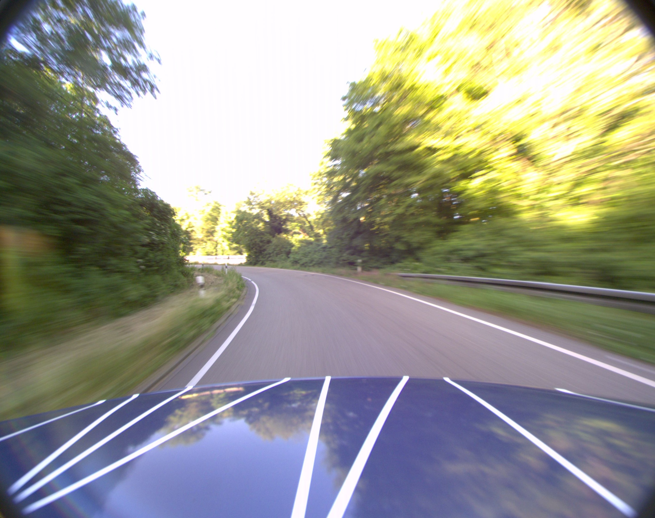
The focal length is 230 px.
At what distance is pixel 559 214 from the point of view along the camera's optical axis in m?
8.47

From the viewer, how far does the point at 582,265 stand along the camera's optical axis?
6.77 metres

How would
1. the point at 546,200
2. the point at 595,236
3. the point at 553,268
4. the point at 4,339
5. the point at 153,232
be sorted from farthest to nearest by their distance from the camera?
the point at 153,232, the point at 546,200, the point at 595,236, the point at 553,268, the point at 4,339

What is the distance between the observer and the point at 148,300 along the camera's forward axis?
396 inches

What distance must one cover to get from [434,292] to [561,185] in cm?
631

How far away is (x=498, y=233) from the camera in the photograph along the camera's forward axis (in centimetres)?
833

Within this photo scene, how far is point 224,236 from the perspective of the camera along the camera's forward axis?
261ft

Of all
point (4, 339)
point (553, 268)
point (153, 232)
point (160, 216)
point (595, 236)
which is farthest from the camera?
point (160, 216)

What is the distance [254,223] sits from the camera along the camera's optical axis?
119 feet

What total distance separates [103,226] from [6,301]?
2896 millimetres

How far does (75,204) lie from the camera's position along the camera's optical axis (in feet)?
22.0

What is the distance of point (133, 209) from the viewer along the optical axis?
12.0 metres

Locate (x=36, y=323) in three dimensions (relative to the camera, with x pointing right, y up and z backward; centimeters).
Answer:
(-639, -136, -502)

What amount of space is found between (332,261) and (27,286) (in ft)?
56.3

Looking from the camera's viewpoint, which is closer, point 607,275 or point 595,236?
point 607,275

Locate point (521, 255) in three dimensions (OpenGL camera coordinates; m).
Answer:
(5.83, 0.17, -6.97)

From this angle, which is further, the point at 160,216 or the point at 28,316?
the point at 160,216

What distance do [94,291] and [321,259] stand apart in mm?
15675

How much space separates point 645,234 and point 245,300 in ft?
41.3

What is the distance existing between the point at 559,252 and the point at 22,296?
14070mm

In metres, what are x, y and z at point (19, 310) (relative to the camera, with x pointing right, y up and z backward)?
(-7.25, -1.15, -5.38)

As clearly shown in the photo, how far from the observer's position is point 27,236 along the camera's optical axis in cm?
593

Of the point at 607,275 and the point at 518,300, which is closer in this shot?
the point at 518,300
